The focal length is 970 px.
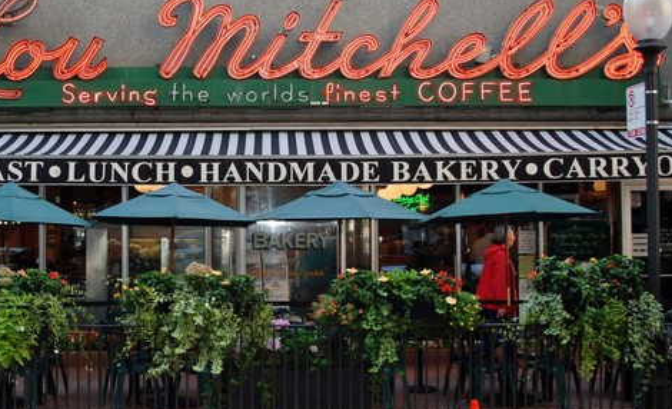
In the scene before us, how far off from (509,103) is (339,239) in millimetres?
3326

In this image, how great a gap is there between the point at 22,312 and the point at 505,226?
5.93m

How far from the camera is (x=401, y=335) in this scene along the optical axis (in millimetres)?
9199

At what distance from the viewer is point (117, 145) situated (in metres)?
14.1

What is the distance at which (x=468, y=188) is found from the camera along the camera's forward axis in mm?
15133

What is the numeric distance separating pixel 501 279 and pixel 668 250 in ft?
14.9

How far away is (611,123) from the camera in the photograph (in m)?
15.3

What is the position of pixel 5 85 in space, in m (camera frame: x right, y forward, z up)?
(-5.11, 14.59, 1.84)

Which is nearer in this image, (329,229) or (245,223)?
(245,223)

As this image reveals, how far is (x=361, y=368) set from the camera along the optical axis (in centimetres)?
916

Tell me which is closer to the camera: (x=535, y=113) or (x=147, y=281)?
(x=147, y=281)

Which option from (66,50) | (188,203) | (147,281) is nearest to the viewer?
(147,281)

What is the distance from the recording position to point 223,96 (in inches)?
579

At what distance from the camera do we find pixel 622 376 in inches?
427

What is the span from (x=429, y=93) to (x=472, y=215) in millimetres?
3831

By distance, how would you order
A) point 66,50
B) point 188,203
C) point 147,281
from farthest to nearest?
point 66,50
point 188,203
point 147,281

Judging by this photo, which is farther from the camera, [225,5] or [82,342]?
[225,5]

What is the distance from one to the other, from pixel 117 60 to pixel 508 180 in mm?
6300

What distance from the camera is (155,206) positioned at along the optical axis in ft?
38.5

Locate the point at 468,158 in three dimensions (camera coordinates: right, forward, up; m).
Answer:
(1.83, 13.62, 0.65)

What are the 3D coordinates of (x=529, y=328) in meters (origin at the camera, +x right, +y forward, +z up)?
(1.84, 9.46, -1.17)

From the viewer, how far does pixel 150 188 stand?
14.7 meters

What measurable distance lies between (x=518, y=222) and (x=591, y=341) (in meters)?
3.93
